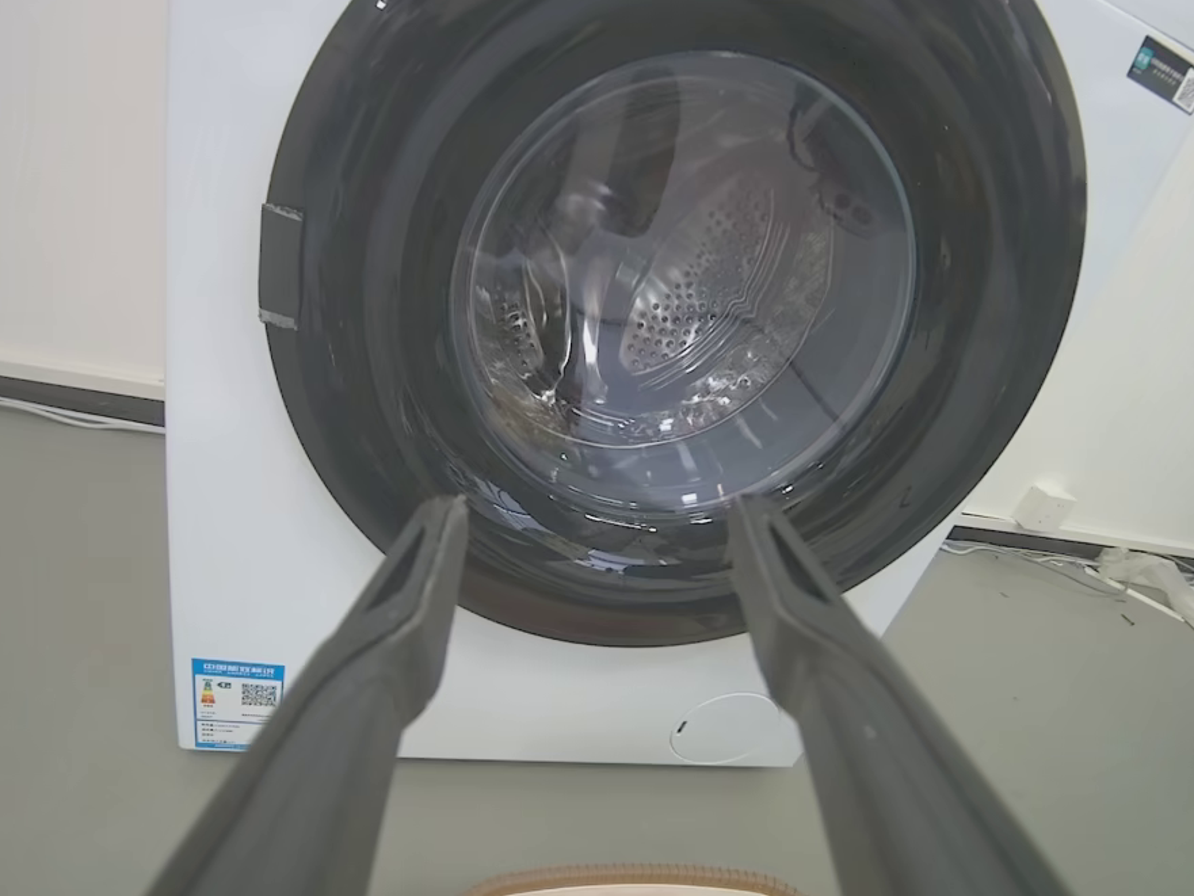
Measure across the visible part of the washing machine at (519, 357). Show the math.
Real size ≈ 54.7 cm
Edges: (167, 357), (1051, 357)
Size in pixels = 1051 − 167 = 884 px
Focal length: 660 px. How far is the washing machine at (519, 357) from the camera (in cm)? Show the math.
Distance from the camera = focal length × real size / size in pixels = 660 × 54.7 / 884 = 40.8 cm
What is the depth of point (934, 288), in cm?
41.6
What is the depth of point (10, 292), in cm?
94.1
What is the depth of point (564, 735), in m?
0.583
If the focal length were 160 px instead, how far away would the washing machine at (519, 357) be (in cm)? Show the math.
Distance from the camera = focal length × real size / size in pixels = 160 × 54.7 / 884 = 9.9 cm
